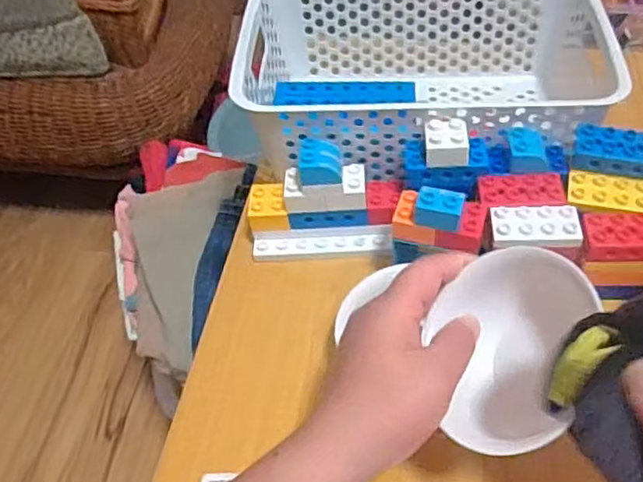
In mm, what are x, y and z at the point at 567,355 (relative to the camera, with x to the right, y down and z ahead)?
(108, 50, 259)

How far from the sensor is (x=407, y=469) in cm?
39.6

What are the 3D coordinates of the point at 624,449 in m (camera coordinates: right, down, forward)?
(0.133, 0.091, 0.254)

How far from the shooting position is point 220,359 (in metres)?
0.475

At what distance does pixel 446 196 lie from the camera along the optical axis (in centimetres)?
42.0

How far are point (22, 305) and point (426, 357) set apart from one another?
40.04 inches

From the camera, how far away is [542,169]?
465 mm

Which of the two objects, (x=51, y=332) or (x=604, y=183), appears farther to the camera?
(x=51, y=332)

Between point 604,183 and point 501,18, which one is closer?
point 604,183

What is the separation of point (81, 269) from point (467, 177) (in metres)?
0.905

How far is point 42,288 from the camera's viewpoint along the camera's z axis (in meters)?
1.178

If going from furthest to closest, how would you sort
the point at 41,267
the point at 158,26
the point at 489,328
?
1. the point at 41,267
2. the point at 158,26
3. the point at 489,328

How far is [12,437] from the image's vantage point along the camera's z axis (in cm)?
99.3

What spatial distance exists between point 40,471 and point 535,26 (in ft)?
2.930

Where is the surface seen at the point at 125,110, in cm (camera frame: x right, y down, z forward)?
(-29.0, -19.6, 100.1)

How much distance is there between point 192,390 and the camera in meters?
0.467

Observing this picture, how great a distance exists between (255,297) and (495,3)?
36.6 cm

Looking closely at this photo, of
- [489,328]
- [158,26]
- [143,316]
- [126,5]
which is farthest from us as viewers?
[158,26]

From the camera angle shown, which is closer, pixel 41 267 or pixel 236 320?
pixel 236 320

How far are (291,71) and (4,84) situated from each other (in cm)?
57.3

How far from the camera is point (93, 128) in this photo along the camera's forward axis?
1.001 meters

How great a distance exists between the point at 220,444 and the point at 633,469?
0.277 m

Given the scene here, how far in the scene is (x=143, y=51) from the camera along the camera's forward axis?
100.9cm
